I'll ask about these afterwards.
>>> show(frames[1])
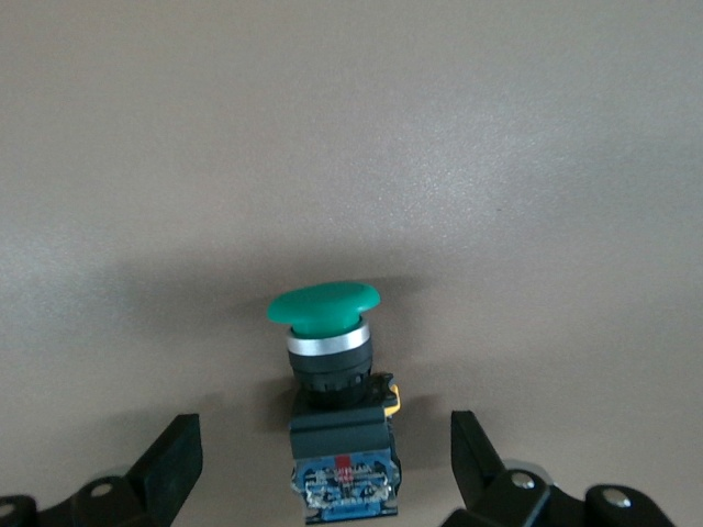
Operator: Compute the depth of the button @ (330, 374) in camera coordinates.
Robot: About 14.2 centimetres
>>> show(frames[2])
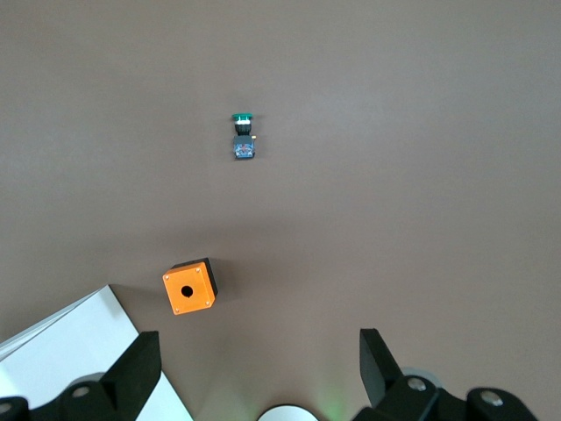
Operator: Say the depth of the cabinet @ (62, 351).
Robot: About 49.3 centimetres
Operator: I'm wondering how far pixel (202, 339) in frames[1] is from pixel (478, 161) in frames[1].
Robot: About 12.5 centimetres
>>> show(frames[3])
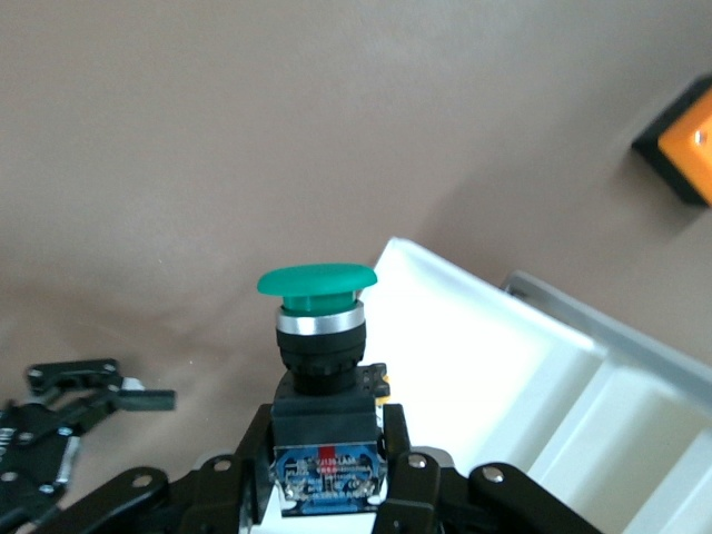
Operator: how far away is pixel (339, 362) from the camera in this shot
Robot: About 13.5 centimetres
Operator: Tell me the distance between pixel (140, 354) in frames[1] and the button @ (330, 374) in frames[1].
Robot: About 8.0 centimetres
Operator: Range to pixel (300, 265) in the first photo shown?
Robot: About 16.3 centimetres
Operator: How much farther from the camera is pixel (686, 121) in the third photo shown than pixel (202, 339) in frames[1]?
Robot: 13.2 centimetres
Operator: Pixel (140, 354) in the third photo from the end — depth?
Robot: About 16.6 centimetres
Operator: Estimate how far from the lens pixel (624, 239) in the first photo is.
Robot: About 15.9 centimetres
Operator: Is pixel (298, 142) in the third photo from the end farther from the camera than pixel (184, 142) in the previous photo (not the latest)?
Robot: No
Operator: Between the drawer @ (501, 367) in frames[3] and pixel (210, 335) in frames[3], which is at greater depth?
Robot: Pixel (210, 335) in frames[3]
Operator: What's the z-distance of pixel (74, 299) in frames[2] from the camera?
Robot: About 68.0 centimetres
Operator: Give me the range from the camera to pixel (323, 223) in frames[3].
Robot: About 36.0 centimetres
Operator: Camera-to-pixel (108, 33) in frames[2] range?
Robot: About 60.1 centimetres
